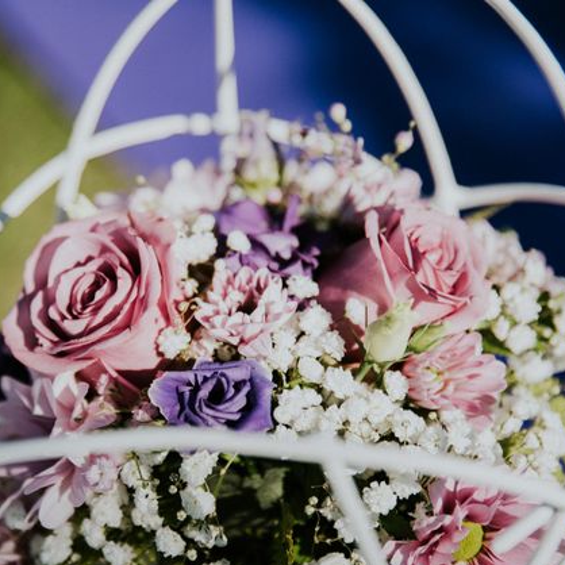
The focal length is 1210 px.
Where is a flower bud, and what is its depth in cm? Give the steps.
Location: (389, 334)
Endpoints: (372, 361), (410, 303)
Apparent span = sqrt((410 - 372)**2 + (361 - 303)**2) = 69 px
Actual span ~ 2.2 cm
Depth = focal length * actual span / apparent span = 1210 * 2.2 / 69 = 38.6 cm
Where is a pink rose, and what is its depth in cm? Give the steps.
Location: (95, 296)
Endpoints: (23, 364), (172, 226)
Apparent span = sqrt((172 - 23)**2 + (364 - 226)**2) = 203 px
Actual span ~ 6.7 cm
Depth = focal length * actual span / apparent span = 1210 * 6.7 / 203 = 39.9 cm
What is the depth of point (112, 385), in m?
0.410
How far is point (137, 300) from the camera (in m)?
0.393
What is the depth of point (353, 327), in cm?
41.2
